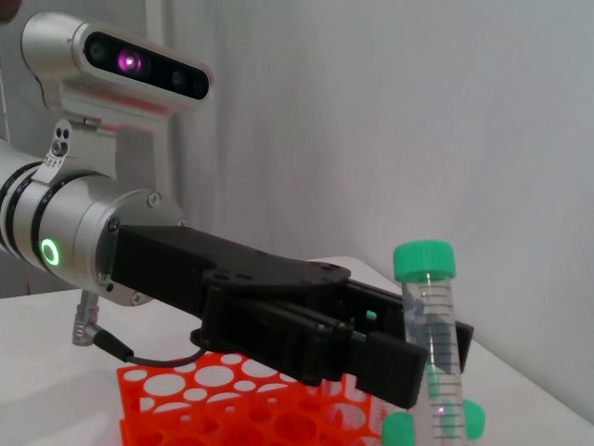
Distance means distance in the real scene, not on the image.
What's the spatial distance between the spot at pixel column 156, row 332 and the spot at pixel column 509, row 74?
42.2 cm.
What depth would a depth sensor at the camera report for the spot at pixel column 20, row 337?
53.0 cm.
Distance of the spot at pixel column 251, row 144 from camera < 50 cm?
No.
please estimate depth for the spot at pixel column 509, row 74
53.7 cm.
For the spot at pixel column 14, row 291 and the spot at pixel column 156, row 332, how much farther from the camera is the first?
65.7 cm.
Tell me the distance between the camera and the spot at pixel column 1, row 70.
108.8 cm.
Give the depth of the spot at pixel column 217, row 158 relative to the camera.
121.4 cm.
